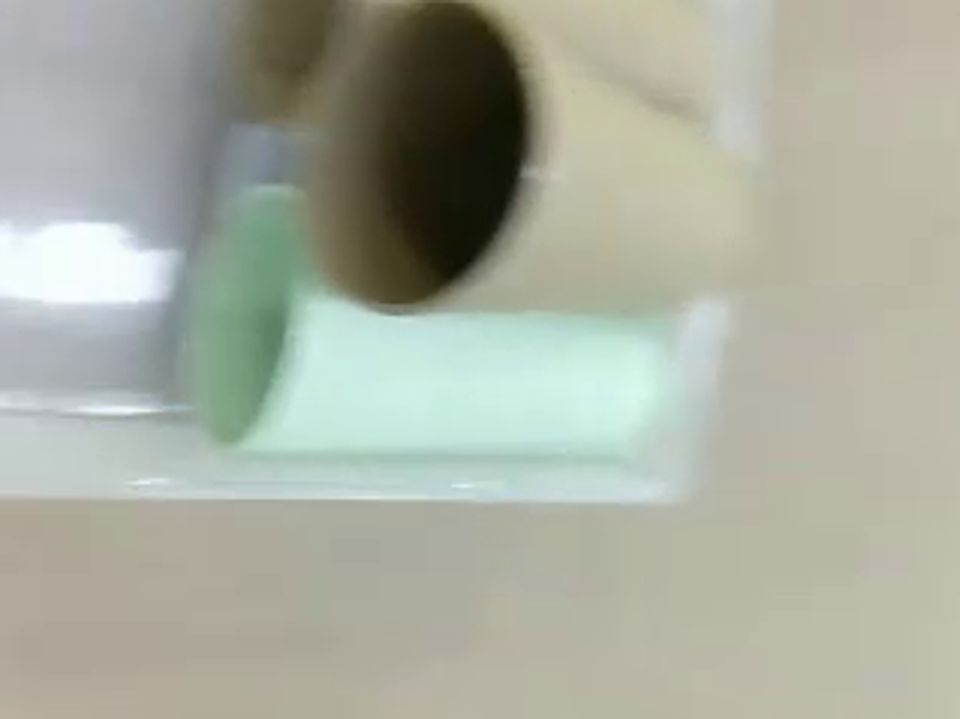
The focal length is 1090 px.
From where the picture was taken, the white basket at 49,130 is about 35 centimetres away.
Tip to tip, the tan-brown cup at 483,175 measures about 13 centimetres.
